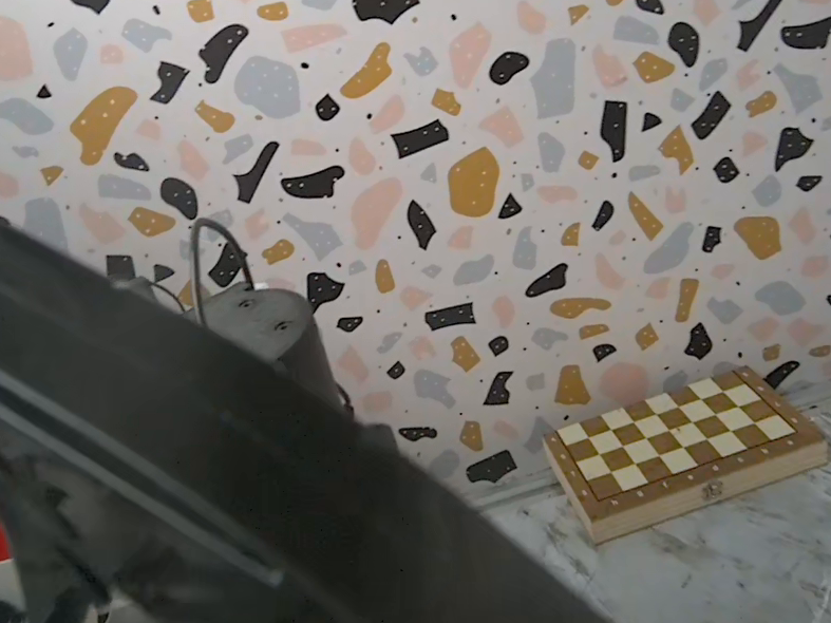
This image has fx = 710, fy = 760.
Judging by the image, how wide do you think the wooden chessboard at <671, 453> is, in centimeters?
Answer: 11.6 cm.
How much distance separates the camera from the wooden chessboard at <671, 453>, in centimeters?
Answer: 70.6 cm.
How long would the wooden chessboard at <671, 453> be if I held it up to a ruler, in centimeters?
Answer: 24.6 cm.
